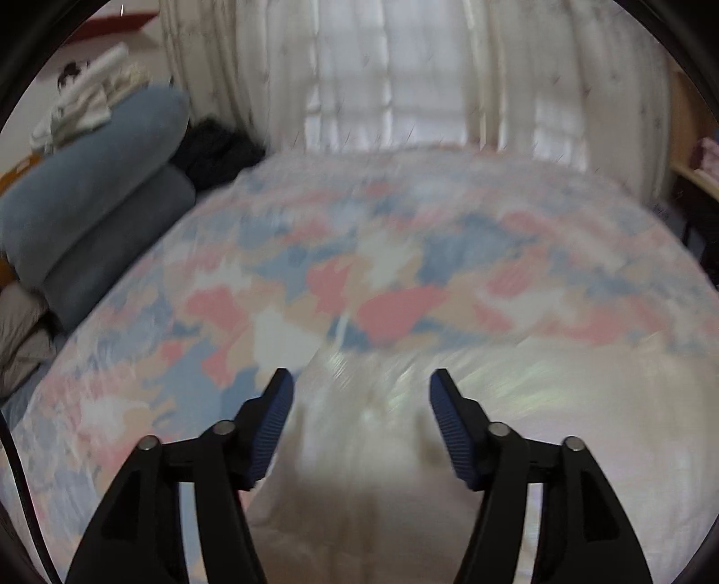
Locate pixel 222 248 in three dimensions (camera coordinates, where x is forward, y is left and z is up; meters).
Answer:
(0.466, 0.254, 0.105)

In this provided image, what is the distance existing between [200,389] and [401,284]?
0.264 metres

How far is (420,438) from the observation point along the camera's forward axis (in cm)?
20.1

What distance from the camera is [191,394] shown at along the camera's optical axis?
247 millimetres

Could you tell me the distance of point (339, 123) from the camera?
100.3 centimetres

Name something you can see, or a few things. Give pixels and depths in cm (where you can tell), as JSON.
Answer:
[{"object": "bed", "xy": [405, 270], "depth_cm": 35.9}, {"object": "white garment", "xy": [592, 397]}]

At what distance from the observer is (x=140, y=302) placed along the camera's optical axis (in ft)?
1.239

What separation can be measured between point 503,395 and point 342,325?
7.21 inches

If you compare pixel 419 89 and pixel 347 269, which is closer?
pixel 347 269

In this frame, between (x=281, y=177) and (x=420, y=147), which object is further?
(x=420, y=147)

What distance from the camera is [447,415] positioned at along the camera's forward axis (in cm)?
9.3

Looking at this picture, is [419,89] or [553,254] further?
[419,89]

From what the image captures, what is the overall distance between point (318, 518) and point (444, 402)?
5.81 inches

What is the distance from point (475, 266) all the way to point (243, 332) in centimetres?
31.1

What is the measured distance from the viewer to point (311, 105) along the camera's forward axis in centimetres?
97.0

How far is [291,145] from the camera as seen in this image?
108.4 centimetres

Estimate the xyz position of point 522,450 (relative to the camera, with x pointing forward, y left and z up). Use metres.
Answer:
(0.061, -0.047, -0.042)

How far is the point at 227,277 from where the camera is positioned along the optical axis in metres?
0.400
